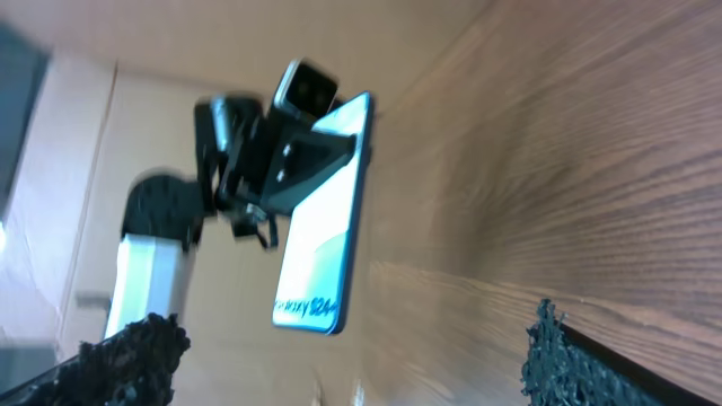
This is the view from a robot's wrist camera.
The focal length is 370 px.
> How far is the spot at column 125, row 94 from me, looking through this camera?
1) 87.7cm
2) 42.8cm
1
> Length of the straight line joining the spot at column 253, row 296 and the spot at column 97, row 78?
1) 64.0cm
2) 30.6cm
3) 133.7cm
1
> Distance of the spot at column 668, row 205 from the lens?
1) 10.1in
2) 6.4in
1
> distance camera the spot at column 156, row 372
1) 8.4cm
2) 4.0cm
1
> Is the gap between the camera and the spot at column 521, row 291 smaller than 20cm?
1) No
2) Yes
1
